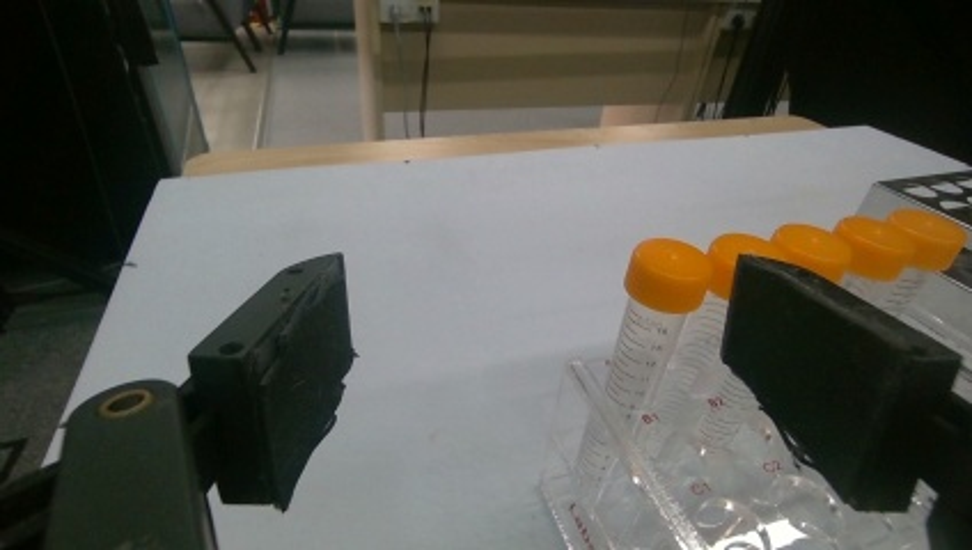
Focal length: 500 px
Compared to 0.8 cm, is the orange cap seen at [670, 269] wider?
yes
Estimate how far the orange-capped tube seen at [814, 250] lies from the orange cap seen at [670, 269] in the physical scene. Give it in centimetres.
4.7 cm
